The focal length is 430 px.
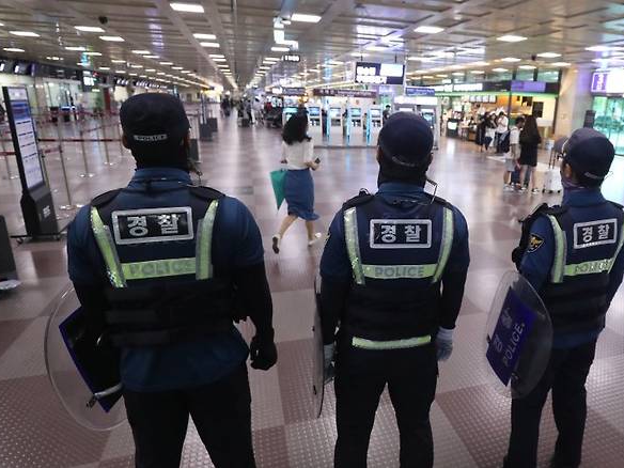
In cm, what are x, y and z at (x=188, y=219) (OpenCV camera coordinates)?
(-39, -5, 132)

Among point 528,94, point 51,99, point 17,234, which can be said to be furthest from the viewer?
point 51,99

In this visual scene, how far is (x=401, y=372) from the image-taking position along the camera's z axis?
1.62m

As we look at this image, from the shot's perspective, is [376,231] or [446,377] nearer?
[376,231]

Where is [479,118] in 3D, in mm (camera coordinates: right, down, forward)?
(7477, -5189, 19124)

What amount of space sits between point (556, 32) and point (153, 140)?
1240cm

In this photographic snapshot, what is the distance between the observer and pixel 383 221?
4.89 feet

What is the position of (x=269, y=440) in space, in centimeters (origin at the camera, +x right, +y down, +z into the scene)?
(-24, 117, 242)

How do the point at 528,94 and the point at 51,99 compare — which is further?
the point at 51,99

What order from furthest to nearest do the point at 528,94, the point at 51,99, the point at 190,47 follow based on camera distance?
the point at 51,99
the point at 528,94
the point at 190,47

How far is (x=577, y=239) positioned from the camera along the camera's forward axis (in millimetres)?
1781

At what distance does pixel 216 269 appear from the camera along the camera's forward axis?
4.67 ft

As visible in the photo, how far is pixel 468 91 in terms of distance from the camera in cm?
2025

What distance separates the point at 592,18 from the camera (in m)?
9.04

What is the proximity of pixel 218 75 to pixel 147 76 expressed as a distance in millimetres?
5858

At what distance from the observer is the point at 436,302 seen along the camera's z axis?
1674 mm

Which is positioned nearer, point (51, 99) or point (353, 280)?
point (353, 280)

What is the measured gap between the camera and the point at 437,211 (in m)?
1.55

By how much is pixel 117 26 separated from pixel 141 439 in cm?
1292

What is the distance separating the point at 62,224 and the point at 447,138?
1945cm

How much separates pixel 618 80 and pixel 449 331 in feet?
65.0

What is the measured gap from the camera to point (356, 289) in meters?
1.57

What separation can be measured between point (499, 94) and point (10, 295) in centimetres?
1917
